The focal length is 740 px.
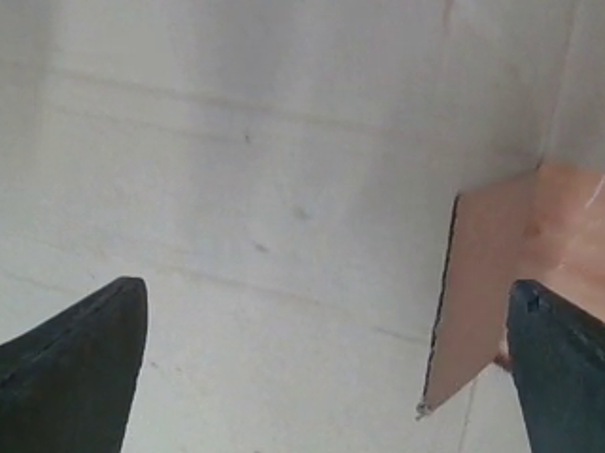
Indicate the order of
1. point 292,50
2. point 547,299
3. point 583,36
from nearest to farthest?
point 547,299, point 583,36, point 292,50

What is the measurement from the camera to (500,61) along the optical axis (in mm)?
197

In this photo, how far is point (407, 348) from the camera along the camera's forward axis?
230 millimetres

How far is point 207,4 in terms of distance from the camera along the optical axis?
0.717 feet

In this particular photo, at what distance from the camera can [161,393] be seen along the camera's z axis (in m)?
0.265

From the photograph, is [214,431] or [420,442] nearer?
[420,442]

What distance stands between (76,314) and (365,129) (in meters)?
0.114

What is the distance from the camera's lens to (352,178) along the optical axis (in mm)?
220

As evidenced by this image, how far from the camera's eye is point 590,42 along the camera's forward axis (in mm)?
188

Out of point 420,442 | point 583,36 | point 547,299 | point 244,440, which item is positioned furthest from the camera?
point 244,440

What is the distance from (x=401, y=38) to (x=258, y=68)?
1.74 inches

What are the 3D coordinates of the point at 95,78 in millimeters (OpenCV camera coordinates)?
(-66, -48, 238)

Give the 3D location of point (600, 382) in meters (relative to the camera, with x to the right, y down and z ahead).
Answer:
(0.041, 0.021, 0.099)

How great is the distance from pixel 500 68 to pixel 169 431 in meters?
0.170

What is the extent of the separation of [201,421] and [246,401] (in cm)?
2.1

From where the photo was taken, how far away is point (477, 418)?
0.752ft

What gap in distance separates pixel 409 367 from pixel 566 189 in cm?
7.4

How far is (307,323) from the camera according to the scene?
0.782ft

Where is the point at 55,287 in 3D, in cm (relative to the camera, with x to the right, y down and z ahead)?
(-8.8, 2.2, 26.7)

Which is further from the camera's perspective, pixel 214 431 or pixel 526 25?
pixel 214 431

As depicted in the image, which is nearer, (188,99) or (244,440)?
(188,99)

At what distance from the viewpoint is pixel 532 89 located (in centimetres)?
19.6

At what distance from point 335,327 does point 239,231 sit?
43 mm
